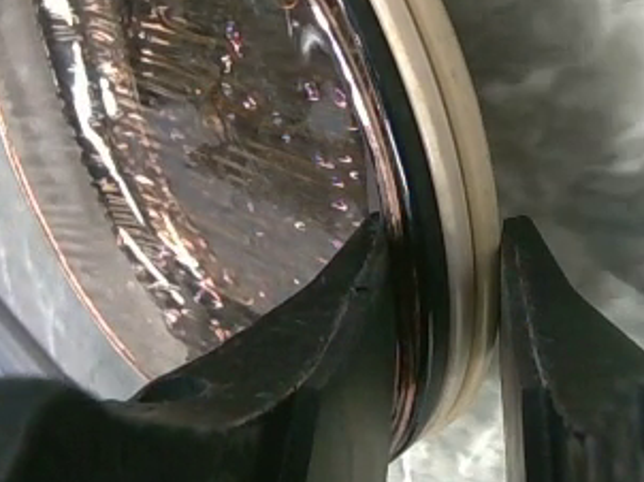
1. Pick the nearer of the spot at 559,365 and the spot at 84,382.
the spot at 559,365
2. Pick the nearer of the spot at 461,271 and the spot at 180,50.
the spot at 461,271
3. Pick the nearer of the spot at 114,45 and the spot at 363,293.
the spot at 363,293
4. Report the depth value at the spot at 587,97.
13.0 centimeters
